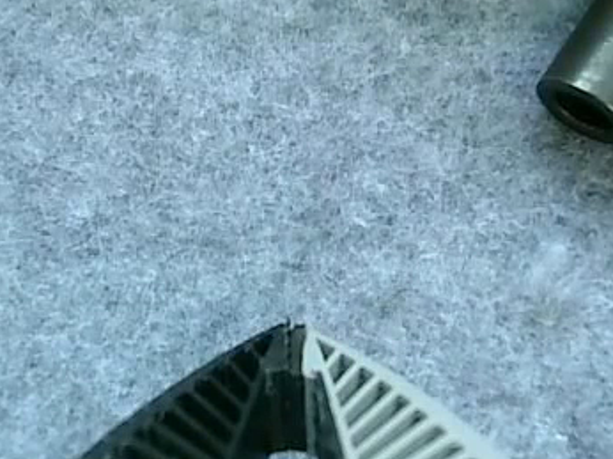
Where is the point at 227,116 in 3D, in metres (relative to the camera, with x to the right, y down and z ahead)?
(-0.014, -0.020, 0.142)

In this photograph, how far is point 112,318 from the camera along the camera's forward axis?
13.9 cm

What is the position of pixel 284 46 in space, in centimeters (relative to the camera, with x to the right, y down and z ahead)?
(-0.4, -3.3, 14.2)

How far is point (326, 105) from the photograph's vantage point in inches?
5.53

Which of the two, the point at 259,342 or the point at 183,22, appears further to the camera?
the point at 183,22

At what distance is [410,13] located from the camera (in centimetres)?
14.1

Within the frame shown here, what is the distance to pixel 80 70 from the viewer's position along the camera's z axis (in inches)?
5.73

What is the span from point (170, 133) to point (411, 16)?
0.047 meters

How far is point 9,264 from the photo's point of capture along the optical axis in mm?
142

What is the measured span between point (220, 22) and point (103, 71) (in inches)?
0.90

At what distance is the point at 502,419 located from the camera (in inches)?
5.16

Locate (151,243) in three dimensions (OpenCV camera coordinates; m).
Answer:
(-0.027, 0.002, 0.140)

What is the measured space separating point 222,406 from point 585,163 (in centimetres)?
7.3

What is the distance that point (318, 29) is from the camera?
14.2 cm

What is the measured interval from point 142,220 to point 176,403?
0.140 ft

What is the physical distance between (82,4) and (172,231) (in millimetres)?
45

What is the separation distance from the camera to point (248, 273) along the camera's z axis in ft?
0.453

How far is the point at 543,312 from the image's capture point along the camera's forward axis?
133 millimetres

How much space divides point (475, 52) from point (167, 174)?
0.191ft
